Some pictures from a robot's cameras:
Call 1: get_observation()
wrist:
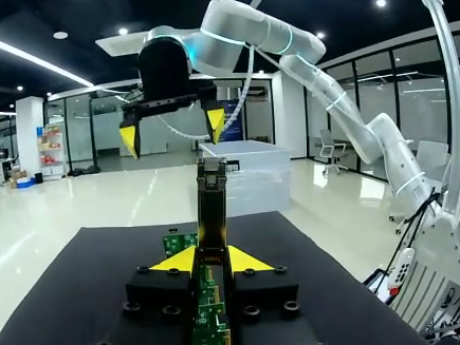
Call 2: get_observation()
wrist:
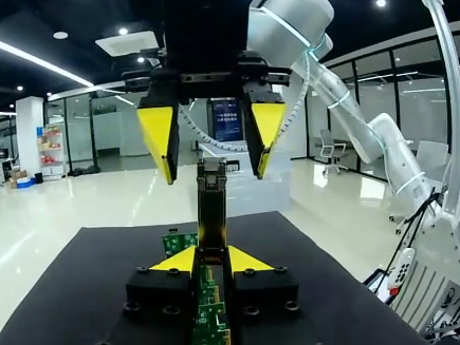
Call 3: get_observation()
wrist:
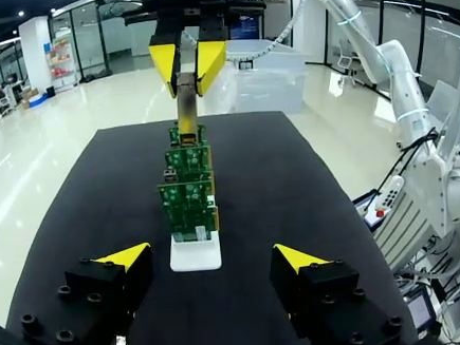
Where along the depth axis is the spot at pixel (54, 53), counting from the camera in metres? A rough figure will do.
3.7
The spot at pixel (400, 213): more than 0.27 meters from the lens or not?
Yes.
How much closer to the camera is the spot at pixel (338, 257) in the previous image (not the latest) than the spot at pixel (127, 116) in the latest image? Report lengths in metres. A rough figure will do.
1.0
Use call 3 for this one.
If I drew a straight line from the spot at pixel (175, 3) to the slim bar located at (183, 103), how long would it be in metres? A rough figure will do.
0.1
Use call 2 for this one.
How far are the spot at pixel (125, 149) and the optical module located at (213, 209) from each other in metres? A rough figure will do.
5.7
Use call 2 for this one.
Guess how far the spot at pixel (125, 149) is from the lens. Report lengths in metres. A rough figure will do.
5.2
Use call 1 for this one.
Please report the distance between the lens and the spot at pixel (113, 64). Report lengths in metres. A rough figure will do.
3.9
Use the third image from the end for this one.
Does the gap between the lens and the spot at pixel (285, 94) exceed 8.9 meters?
No.
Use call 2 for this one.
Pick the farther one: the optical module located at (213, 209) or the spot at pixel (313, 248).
spot at pixel (313, 248)
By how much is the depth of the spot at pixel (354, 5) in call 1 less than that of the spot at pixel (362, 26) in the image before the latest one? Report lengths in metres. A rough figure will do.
0.5
